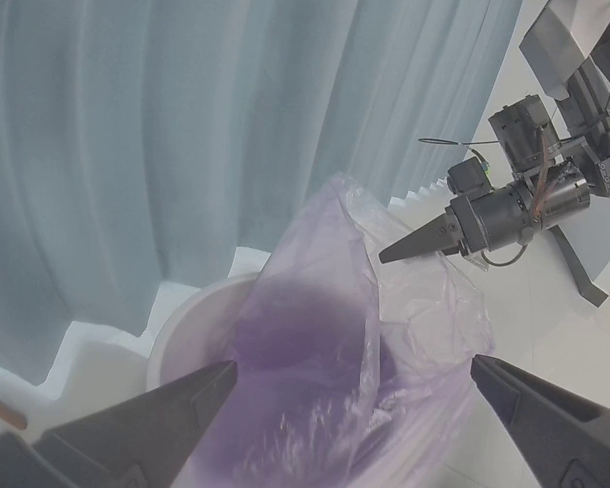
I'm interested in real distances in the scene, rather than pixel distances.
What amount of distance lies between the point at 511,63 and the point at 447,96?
3.997ft

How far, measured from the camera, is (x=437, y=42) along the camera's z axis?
2.005 feet

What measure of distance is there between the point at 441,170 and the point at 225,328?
157.7 centimetres

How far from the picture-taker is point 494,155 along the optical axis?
1.56 meters

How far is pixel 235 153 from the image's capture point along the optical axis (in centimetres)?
45.2

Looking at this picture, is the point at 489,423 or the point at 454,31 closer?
the point at 489,423

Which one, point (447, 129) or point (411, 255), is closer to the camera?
point (411, 255)

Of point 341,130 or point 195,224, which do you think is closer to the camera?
point 195,224

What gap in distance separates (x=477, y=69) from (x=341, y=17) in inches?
47.14

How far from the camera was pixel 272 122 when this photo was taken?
451mm

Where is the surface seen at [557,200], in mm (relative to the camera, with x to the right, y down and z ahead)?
(208, -36, 143)

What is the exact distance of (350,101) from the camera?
53.7cm

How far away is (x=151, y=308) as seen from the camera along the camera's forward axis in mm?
470

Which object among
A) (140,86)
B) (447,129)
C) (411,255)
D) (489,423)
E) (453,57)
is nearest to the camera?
(411,255)

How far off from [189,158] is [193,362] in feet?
0.88

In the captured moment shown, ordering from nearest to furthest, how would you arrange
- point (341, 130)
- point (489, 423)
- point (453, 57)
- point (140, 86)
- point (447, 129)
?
point (140, 86), point (489, 423), point (341, 130), point (453, 57), point (447, 129)

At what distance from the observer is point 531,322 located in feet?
1.97

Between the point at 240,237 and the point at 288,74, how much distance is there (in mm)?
366

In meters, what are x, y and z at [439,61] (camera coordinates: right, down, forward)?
(0.459, -0.665, 0.688)

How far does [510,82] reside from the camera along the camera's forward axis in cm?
128.5

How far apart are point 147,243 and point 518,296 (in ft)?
3.63

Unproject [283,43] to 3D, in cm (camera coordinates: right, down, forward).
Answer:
(-5.0, -35.0, 37.1)

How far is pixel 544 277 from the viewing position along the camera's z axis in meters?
0.85
